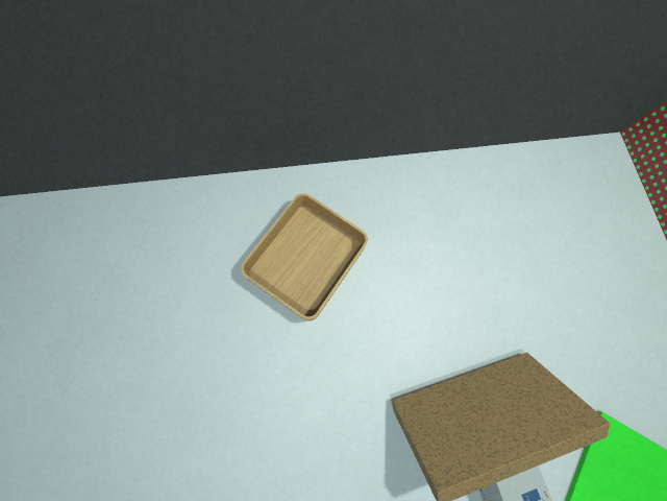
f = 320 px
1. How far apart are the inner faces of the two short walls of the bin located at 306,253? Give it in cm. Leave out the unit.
11
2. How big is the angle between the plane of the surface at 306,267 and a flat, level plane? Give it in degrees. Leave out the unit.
0
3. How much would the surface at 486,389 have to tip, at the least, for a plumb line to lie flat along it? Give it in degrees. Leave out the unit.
39
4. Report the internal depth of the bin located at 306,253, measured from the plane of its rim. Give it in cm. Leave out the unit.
3
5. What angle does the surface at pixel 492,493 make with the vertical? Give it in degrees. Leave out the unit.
0
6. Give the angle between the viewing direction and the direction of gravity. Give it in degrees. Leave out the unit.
16
